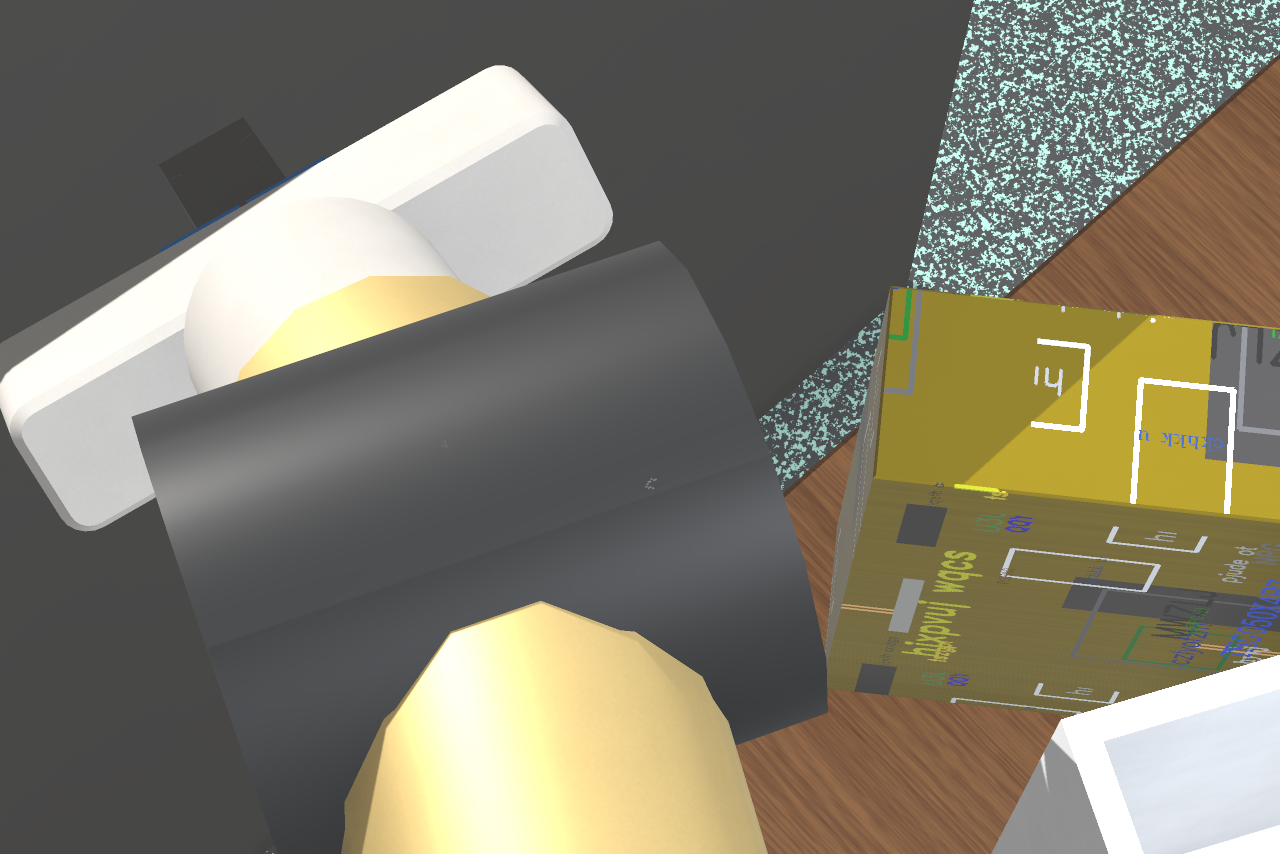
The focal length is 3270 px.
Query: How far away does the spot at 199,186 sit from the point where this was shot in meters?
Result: About 0.878 metres.
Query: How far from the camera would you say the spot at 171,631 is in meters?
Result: About 1.488 metres.
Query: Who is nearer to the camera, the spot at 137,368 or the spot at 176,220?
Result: The spot at 137,368.
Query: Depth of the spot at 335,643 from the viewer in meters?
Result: About 0.611 metres.
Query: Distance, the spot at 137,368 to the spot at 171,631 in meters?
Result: About 0.719 metres.
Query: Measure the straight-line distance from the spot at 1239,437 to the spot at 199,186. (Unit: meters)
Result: About 0.293 metres.
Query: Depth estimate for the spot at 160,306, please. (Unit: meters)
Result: About 0.793 metres.
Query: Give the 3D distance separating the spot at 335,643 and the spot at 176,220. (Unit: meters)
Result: About 0.565 metres.
